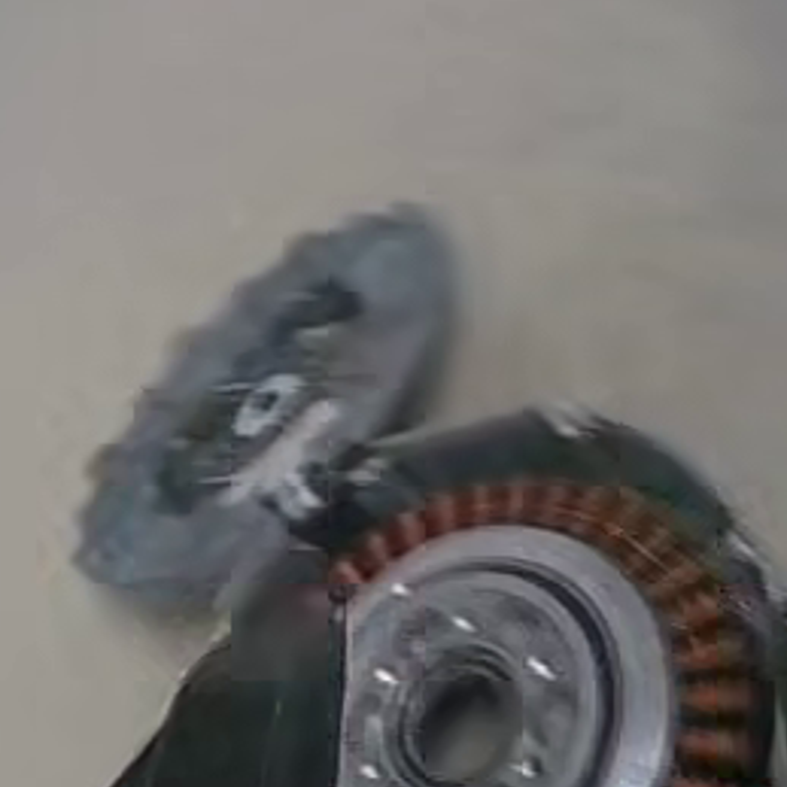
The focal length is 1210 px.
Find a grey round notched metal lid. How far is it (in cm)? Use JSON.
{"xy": [320, 360], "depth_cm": 19.7}
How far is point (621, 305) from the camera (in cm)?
17.6
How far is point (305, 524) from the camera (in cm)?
18.4
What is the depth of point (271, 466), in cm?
18.9
